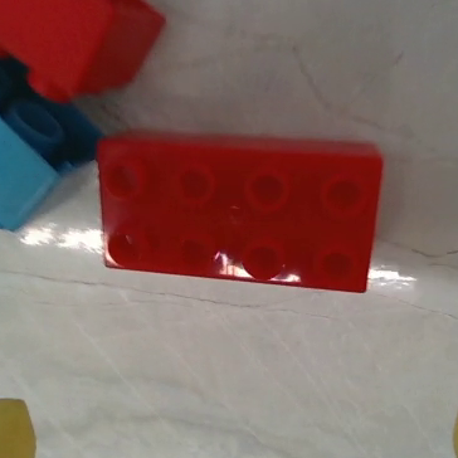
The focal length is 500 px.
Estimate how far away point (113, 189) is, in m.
0.110
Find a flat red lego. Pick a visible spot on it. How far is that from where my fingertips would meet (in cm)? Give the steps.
Where the fingertips would meet: at (242, 422), depth ≈ 9.3 cm
Flat red lego: at (240, 213), depth ≈ 11.0 cm
Ahead = object depth − fingertip depth = 11.0 − 9.3 = 1.7 cm
Right of the fingertips ≈ 0.0 cm
Down from the fingertips ≈ -4.0 cm
Straight-line distance = √(ahead² + right² + down²) = √(1.7² + 0.0² + (-4.0)²) = 4.3 cm
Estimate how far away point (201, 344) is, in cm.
14.8
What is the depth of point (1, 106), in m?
0.109
